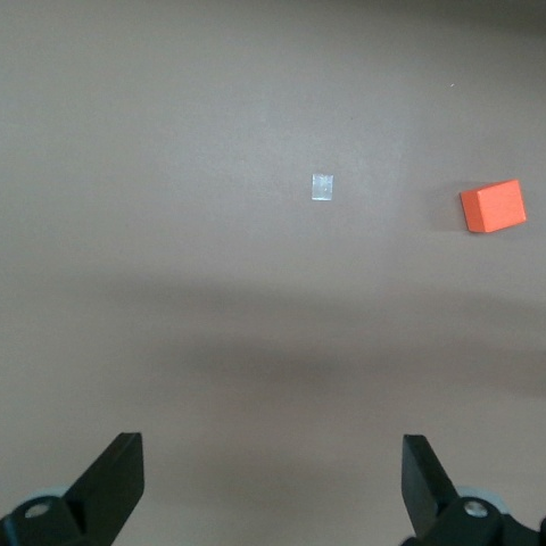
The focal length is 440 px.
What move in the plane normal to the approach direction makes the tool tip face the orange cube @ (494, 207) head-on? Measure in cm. 22.5 cm to the right and 11.2 cm up.
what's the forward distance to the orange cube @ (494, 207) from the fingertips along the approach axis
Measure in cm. About 33.9 cm.
